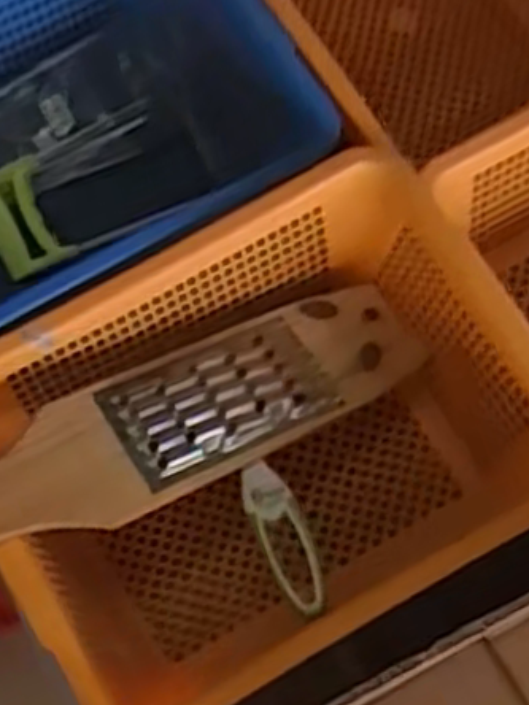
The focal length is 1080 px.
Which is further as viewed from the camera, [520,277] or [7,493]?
[520,277]

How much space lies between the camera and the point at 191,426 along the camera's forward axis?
2.355 feet

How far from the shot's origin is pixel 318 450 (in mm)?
820

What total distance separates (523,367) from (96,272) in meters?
0.295

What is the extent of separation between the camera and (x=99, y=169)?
0.921 meters

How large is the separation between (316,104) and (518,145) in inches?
7.32

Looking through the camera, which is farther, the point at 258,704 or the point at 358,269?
the point at 358,269

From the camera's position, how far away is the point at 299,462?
2.674 feet

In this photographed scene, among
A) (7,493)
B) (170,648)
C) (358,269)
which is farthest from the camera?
(358,269)

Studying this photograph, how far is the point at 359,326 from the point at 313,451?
0.326ft

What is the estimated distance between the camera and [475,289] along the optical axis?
29.50 inches

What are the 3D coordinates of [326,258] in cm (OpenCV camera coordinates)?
(4.6, -6.8, 82.9)

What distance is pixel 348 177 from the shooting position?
77.7cm

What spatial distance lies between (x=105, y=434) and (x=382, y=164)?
27.0 cm

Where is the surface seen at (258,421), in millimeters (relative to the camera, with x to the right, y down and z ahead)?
(-5, 48, 736)

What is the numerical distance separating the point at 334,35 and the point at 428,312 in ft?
1.090

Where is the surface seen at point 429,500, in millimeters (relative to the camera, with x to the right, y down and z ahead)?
(125, 114, 817)

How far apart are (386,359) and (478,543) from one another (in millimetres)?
180

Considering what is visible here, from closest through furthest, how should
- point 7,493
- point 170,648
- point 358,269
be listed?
1. point 7,493
2. point 170,648
3. point 358,269

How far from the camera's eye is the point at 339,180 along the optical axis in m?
0.776

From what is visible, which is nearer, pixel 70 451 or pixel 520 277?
pixel 70 451

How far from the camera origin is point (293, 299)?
2.696ft

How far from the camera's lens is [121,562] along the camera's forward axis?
2.592 ft
